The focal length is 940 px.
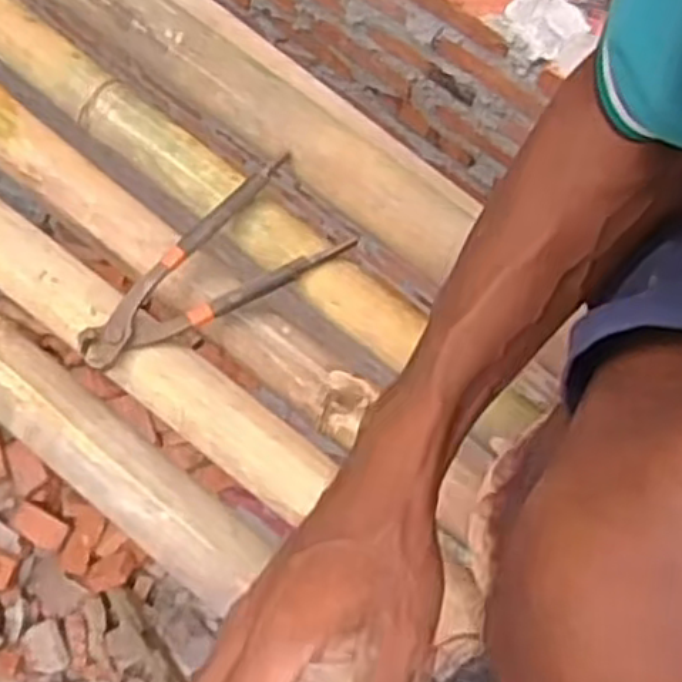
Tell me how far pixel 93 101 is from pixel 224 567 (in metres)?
0.38

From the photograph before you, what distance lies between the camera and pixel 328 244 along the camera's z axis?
0.73 metres

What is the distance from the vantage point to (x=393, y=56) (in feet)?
3.28

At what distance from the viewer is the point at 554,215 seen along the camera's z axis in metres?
0.42

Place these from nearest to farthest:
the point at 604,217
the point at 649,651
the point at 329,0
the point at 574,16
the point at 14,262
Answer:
the point at 649,651, the point at 604,217, the point at 14,262, the point at 574,16, the point at 329,0

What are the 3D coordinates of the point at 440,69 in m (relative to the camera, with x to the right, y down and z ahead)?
(0.105, -0.287, 0.957)

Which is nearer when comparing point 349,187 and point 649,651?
point 649,651

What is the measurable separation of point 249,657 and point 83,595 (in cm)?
230.3

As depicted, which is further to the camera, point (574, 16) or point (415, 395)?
point (574, 16)

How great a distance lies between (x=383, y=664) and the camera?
0.41m

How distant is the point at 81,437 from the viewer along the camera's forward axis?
70.0 centimetres

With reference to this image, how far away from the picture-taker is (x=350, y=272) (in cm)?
73.0

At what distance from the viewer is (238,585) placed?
0.68m

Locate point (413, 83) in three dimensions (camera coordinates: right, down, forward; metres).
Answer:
(0.081, -0.289, 1.020)

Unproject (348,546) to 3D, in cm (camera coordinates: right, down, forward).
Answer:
(0.4, 8.6, 41.6)

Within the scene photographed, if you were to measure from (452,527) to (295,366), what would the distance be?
165mm

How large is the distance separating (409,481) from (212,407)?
30.3cm

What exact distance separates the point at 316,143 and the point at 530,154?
1.111 feet

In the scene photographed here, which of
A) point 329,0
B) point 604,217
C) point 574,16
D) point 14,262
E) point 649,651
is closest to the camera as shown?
point 649,651

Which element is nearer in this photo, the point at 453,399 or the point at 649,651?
the point at 649,651

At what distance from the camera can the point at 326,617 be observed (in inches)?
16.06

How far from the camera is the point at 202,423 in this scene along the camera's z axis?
700 mm

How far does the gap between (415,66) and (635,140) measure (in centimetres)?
61.9
